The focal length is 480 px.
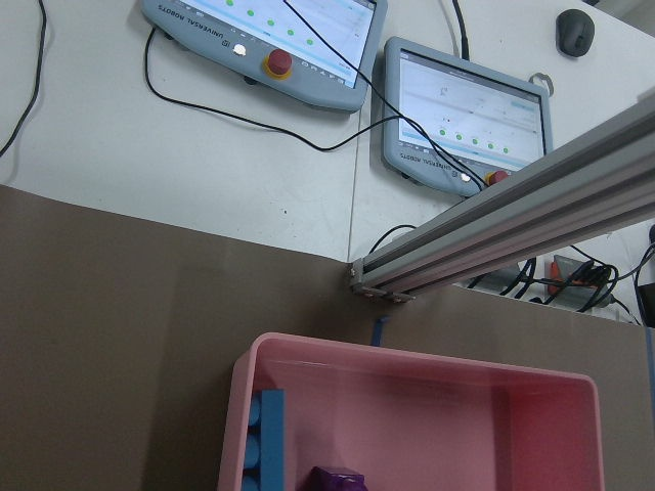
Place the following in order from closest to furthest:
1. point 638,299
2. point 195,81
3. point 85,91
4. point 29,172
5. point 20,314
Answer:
1. point 20,314
2. point 29,172
3. point 85,91
4. point 195,81
5. point 638,299

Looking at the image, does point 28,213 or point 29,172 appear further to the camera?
point 29,172

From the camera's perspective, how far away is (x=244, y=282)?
1.451 ft

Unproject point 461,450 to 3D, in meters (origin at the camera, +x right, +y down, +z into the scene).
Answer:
(0.134, 0.204, 0.480)

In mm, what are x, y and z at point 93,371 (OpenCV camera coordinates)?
(-187, 98, 379)

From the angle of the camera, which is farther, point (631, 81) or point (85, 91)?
point (631, 81)

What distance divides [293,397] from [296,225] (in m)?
0.234

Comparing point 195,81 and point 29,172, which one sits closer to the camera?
point 29,172

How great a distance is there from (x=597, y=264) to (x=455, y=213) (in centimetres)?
56.3

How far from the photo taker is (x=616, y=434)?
0.567 m

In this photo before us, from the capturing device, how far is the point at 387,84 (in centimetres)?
67.8

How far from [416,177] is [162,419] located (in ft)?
1.451

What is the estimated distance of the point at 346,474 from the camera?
393 mm

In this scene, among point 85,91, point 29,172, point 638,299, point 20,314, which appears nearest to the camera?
point 20,314

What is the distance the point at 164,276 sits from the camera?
1.372 ft

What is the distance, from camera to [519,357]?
0.540m

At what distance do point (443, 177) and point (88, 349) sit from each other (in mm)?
489

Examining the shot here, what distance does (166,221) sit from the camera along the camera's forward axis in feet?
1.762

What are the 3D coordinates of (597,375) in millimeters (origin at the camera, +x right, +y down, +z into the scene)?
(328, 156, 578)

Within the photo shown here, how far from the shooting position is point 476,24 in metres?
0.814

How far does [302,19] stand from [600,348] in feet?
1.896

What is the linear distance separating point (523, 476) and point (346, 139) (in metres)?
0.457

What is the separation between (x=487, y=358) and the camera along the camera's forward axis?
52.3cm
